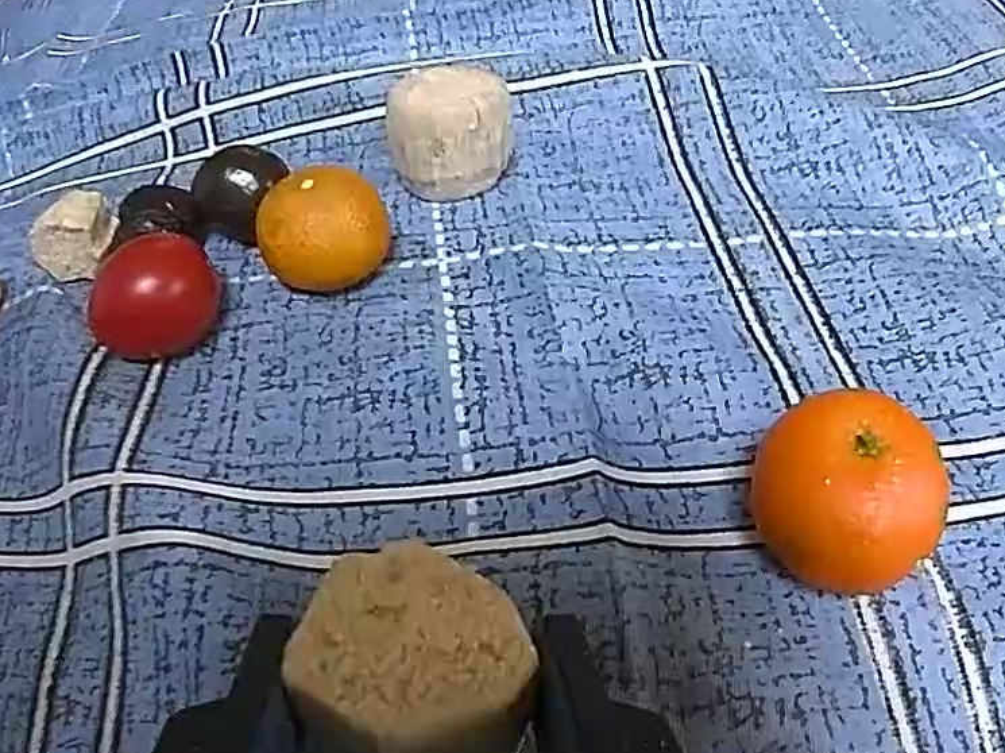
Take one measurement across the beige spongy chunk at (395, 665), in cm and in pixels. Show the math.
Real size ~ 3.2 cm
Edges: (304, 613), (521, 737)
Apparent size = sqrt((521 - 304)**2 + (737 - 613)**2) = 250 px
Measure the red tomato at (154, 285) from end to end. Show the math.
Real size ~ 3.0 cm
Edges: (154, 232), (154, 359)
Apparent size = 359 - 232 = 127 px
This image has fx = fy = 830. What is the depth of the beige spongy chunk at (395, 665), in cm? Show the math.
Distance = focal length * real size / apparent size = 830 * 3.2 / 250 = 10.6 cm
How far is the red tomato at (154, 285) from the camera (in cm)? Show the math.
Distance = focal length * real size / apparent size = 830 * 3.0 / 127 = 19.6 cm
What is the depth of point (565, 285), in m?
0.18
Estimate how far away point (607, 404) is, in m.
0.17
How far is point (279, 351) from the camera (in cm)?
19.2
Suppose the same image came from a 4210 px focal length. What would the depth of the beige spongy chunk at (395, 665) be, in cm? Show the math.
Distance = focal length * real size / apparent size = 4210 * 3.2 / 250 = 53.9 cm
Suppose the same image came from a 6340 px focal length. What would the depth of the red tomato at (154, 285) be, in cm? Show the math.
Distance = focal length * real size / apparent size = 6340 * 3.0 / 127 = 149.8 cm
